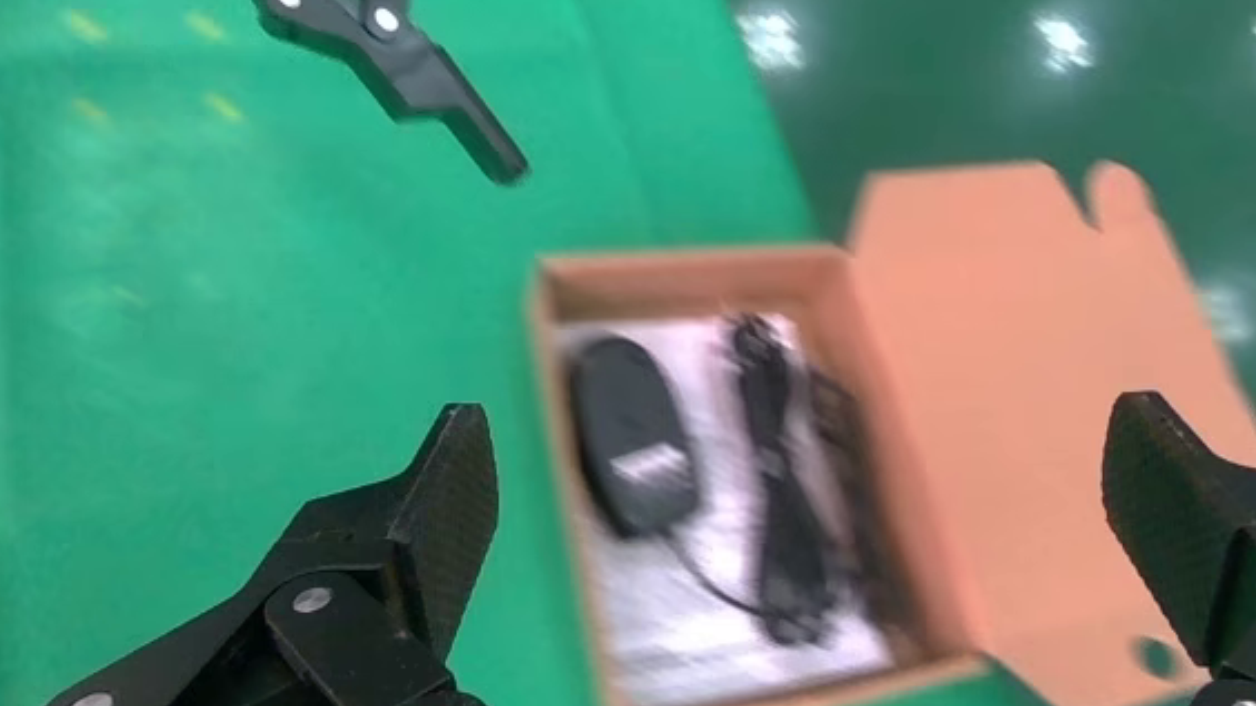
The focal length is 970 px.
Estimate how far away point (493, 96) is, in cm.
59.7
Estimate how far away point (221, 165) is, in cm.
51.2
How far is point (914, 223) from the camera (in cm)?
57.8
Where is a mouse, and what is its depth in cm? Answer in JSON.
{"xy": [629, 422], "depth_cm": 49.9}
